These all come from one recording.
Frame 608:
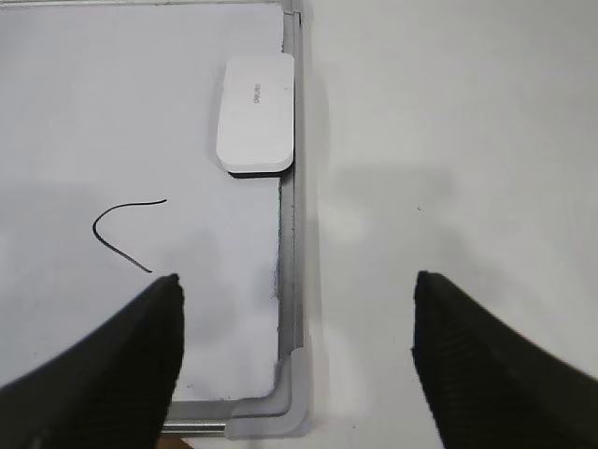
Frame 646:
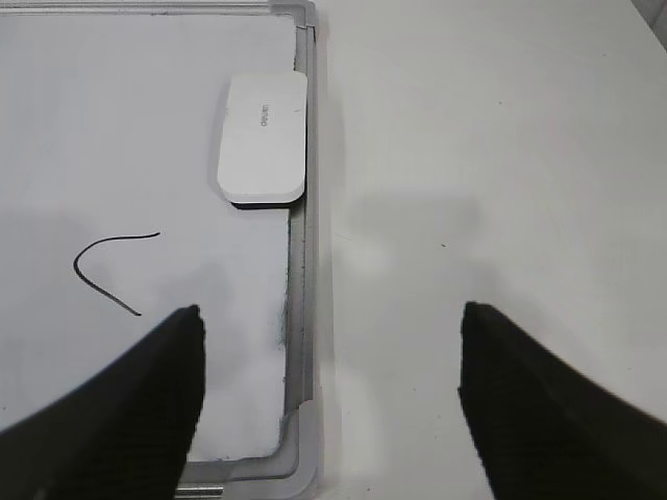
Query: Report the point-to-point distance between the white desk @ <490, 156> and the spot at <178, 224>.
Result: 0.255 m
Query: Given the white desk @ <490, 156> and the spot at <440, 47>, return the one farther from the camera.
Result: the spot at <440, 47>
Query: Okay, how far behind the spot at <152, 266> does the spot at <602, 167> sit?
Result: 0.074 m
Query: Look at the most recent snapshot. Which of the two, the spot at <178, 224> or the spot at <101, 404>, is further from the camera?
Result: the spot at <178, 224>
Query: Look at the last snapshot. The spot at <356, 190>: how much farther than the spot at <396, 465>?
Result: 0.116 m
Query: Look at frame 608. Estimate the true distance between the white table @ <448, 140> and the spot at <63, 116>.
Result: 0.352 m
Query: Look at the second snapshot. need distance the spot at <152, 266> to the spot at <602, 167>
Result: 0.358 m
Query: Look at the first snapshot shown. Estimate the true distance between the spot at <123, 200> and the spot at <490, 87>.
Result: 0.356 m
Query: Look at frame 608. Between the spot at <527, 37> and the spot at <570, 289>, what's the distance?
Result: 0.296 m
